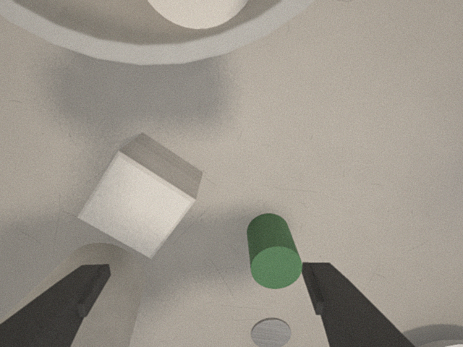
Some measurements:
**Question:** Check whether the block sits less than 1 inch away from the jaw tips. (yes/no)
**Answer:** No

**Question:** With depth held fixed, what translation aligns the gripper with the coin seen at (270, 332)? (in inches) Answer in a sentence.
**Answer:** Move 1.4 inches to the right and 3.7 inches down to align with the coin seen at (270, 332).

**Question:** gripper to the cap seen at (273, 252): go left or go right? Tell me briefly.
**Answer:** I'm going with right.

